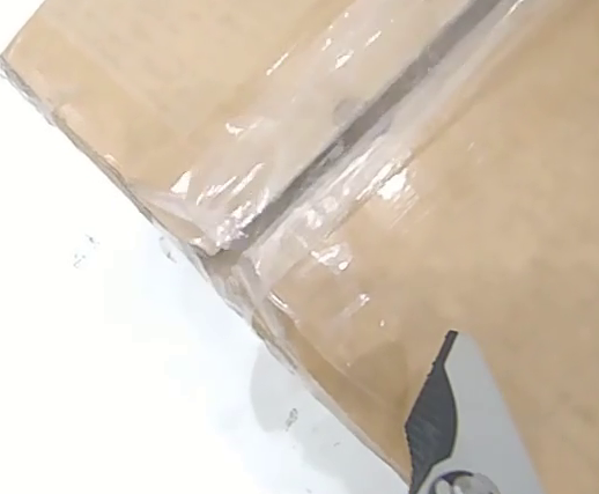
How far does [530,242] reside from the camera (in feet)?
0.51

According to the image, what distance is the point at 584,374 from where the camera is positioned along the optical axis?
149 millimetres

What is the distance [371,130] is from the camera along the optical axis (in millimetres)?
158

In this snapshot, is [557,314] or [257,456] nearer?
[557,314]

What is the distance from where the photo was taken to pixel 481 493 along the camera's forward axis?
0.09 m

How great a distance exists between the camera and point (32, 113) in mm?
372

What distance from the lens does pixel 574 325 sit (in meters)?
0.15

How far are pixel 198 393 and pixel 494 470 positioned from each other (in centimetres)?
24.3

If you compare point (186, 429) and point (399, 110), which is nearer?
point (399, 110)

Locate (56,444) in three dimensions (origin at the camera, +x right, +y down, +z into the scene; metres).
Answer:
(-0.149, 0.123, 0.314)

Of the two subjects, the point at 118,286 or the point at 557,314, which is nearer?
the point at 557,314

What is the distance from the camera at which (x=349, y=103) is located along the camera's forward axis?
6.28 inches

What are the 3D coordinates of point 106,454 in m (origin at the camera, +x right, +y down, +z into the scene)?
(-0.114, 0.125, 0.310)

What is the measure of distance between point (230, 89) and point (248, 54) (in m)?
0.01

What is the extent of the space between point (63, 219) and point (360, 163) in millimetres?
259

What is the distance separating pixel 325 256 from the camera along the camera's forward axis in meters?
0.15

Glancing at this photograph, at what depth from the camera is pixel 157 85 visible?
0.540ft

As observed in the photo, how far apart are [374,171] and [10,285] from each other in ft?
0.93

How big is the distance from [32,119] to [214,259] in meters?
0.29

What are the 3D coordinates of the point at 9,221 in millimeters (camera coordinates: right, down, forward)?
(-197, -20, 354)

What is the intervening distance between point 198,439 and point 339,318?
0.20m
